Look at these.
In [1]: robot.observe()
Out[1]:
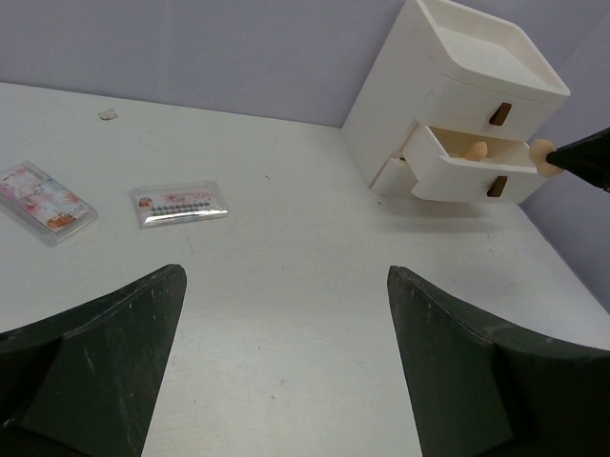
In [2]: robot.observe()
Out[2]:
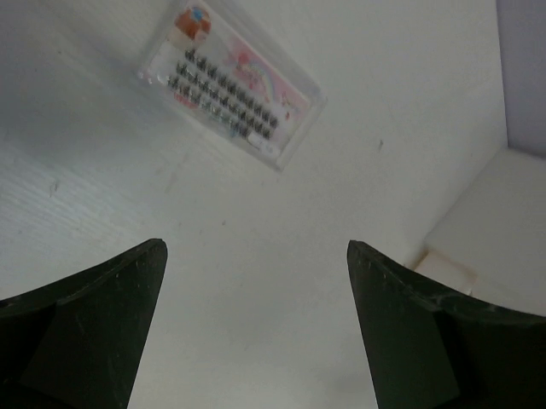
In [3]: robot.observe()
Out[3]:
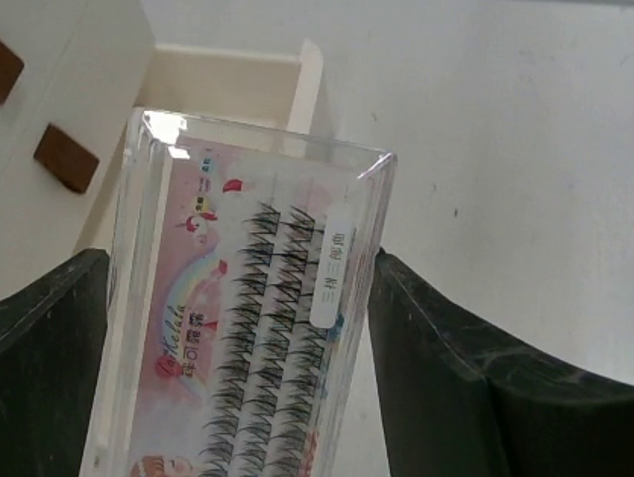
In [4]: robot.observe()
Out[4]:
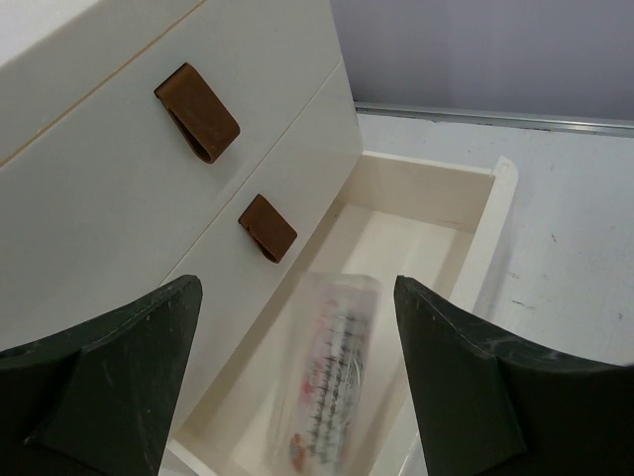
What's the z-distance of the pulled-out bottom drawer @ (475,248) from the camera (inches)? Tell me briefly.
Roughly 8.9 inches from the viewpoint.
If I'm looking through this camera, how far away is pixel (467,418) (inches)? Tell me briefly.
3.1 inches from the camera.
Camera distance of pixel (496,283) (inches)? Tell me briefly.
Approximately 11.3 inches.
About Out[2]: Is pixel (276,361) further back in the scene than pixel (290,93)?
yep
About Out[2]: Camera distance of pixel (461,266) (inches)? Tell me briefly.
Estimated at 15.9 inches.
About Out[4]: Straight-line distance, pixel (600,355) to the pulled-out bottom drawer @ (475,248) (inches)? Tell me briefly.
Just about 4.2 inches.
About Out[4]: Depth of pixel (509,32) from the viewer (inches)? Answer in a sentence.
I'd estimate 14.8 inches.
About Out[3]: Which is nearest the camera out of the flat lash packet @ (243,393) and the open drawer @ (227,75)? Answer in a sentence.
I'd say the flat lash packet.
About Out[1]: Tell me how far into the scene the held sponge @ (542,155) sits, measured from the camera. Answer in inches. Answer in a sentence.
The camera is 19.9 inches from the held sponge @ (542,155).
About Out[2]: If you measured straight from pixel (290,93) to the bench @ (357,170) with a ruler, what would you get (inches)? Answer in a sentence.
It's about 4.4 inches.
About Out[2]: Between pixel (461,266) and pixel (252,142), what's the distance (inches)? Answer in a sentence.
It's about 12.5 inches.
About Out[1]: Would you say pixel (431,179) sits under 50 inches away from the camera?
yep
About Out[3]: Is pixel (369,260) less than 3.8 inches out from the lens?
nope
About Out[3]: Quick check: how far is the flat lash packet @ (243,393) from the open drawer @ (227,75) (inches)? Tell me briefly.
Just about 11.3 inches.
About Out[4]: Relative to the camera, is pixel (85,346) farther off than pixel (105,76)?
nope
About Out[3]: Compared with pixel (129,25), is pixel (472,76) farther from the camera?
yep
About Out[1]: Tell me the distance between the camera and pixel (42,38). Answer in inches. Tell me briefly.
Estimated at 20.8 inches.
